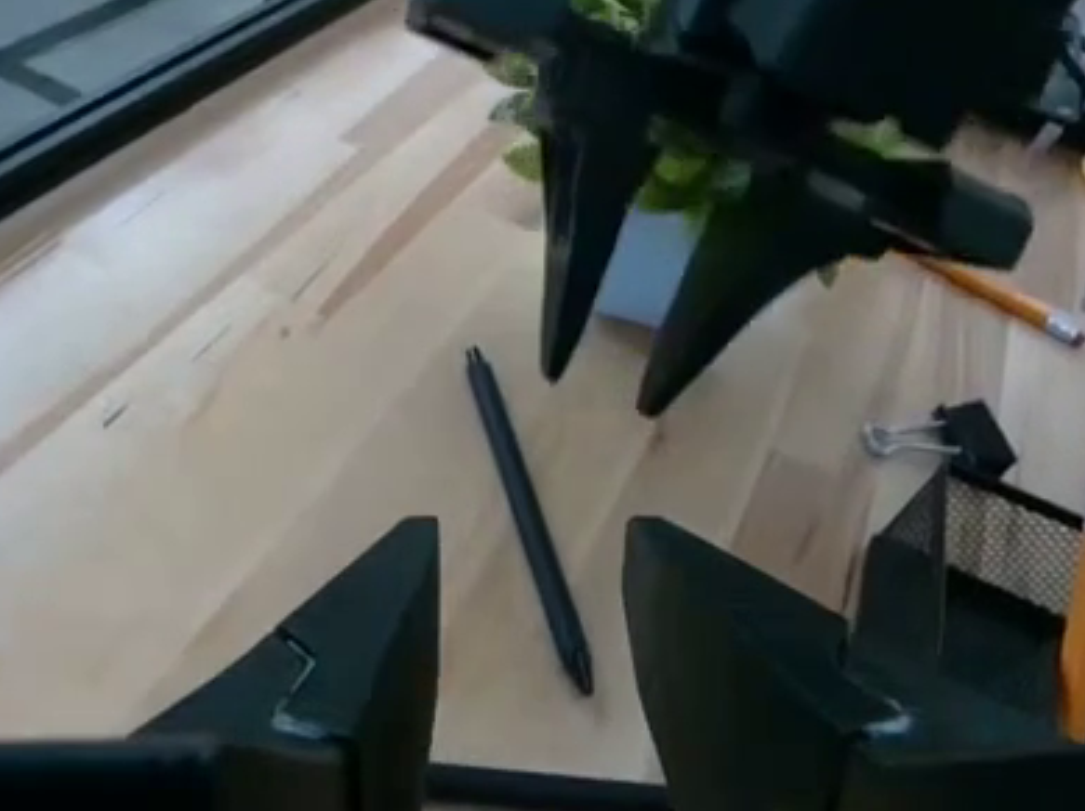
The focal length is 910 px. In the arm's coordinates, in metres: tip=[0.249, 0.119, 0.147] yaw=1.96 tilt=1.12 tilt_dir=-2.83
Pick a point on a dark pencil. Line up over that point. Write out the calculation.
Dark pencil: pixel (506, 444)
Going straight down, the gripper lands: below the image
Gap right in the image ≈ 0.028 m
Gap up in the image ≈ 0.156 m
Image right, in the arm's axes = (cos(yaw), sin(yaw)) = (cos(1.96), sin(1.96)) = (-0.379, 0.925)
Image up, in the arm's axes = (-sin(yaw), cos(yaw)) = (-0.925, -0.379)
Move = gap right × image right + gap up × image up = 0.028 × (-0.379, 0.925) + 0.156 × (-0.925, -0.379) = (-0.155, -0.033) m
Target = tip + move = (0.249, 0.119) + (-0.155, -0.033) = (0.094, 0.086) m
Length of the move = √((-0.155)² + (-0.033)²) = 0.158 m
Lined up already (within 0.02 m)? 0.158 ≥ 0.02, so no
